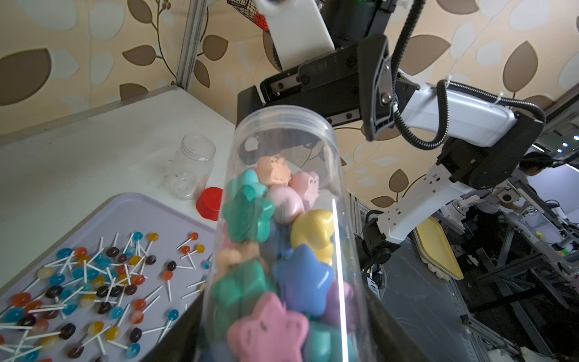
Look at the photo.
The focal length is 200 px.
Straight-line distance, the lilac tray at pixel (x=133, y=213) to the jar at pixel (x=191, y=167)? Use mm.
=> 129 mm
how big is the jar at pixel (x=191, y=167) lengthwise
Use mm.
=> 138 mm
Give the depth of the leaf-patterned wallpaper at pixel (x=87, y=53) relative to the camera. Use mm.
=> 425 mm
